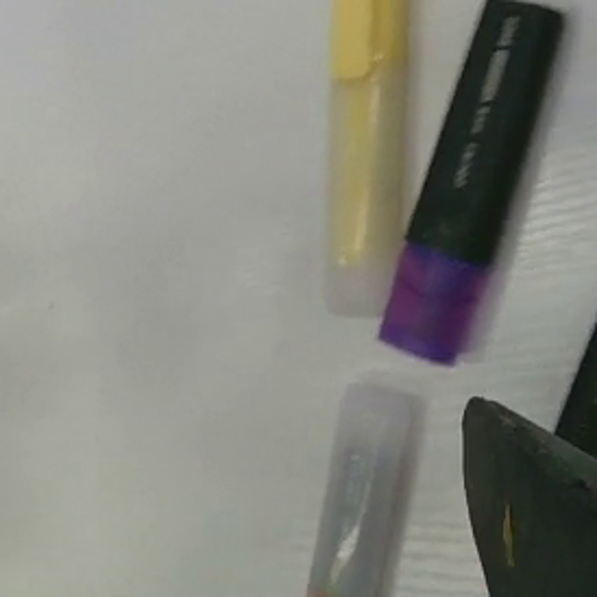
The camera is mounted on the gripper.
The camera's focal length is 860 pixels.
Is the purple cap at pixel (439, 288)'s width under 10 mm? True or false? False
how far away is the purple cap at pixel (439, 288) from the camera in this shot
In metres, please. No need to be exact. 0.25 m
